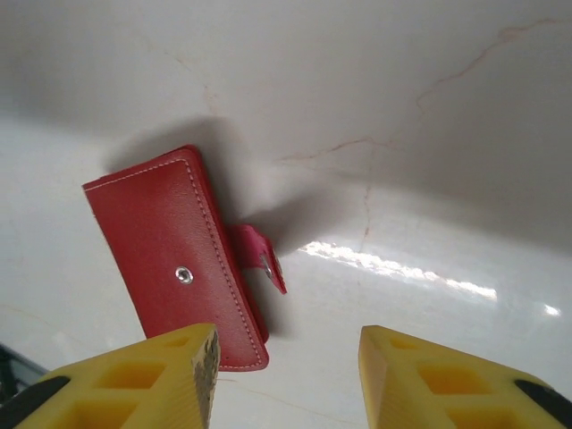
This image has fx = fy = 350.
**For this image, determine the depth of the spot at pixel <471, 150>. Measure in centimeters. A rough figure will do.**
11 centimeters

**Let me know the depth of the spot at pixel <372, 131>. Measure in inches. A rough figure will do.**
5 inches

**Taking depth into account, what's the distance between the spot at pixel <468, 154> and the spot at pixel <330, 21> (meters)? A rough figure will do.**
0.06 meters

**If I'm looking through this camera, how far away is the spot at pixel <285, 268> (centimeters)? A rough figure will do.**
16 centimeters

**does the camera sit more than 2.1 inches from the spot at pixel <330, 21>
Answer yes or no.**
yes

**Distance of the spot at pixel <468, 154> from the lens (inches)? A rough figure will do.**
4 inches

